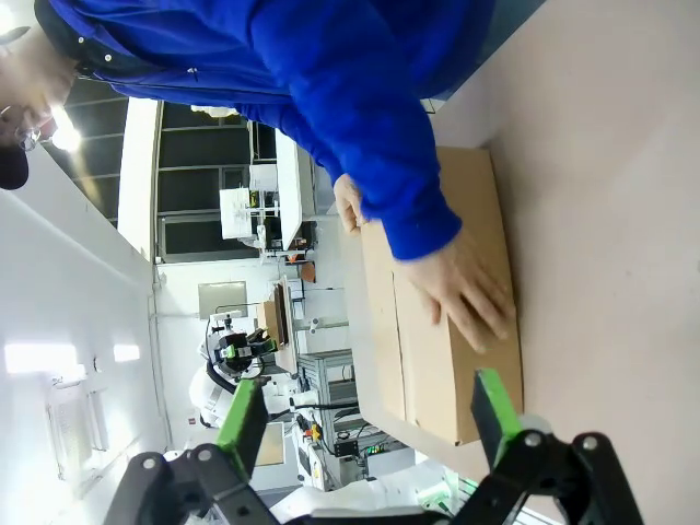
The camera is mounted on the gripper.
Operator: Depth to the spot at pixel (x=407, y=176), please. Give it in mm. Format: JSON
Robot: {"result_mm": 348}
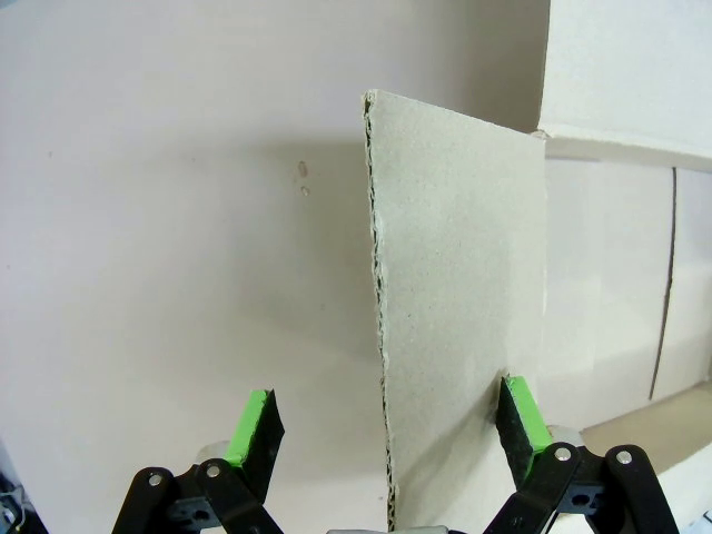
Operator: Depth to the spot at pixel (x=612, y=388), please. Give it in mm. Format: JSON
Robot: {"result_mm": 320}
